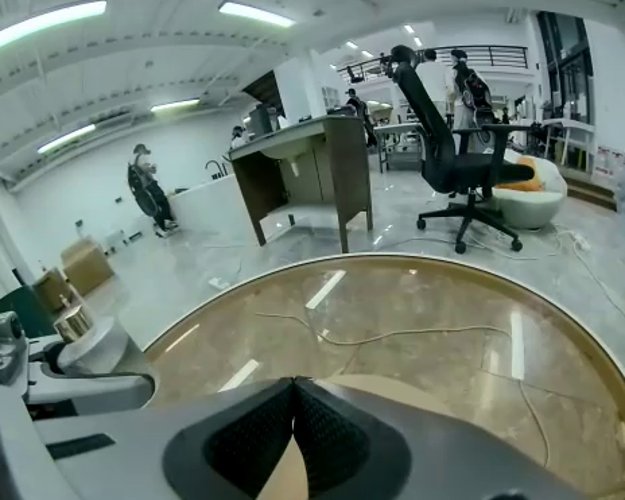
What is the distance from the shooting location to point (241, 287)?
29.1cm

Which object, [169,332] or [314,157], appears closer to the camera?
[169,332]

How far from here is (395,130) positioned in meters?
3.052

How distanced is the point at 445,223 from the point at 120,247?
18.368 ft

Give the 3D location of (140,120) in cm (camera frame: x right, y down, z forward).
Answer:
(-380.3, -309.6, 337.4)

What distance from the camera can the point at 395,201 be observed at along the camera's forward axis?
6.420 feet

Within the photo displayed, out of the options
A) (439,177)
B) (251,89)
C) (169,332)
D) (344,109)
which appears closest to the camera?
(169,332)

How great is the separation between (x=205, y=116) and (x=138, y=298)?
5.418 m

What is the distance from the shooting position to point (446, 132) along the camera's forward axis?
857 millimetres

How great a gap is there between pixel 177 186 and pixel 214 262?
4.242 meters

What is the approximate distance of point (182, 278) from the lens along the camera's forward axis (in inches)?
56.41

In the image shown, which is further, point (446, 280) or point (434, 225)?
point (434, 225)

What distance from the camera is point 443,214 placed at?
1257 millimetres

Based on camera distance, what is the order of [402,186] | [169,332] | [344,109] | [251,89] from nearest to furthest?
[169,332] → [402,186] → [344,109] → [251,89]

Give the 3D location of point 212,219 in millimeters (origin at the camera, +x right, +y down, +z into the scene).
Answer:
(-1166, -383, 2218)

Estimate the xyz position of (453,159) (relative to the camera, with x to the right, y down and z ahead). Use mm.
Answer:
(703, -463, 889)

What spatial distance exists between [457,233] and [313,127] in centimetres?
109.7

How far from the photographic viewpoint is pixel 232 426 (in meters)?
0.063

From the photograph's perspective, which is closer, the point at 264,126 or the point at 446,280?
the point at 446,280

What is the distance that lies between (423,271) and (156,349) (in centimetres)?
39.3

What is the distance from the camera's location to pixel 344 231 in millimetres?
1127

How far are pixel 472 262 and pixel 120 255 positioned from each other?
4846 mm

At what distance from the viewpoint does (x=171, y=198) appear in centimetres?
262.9
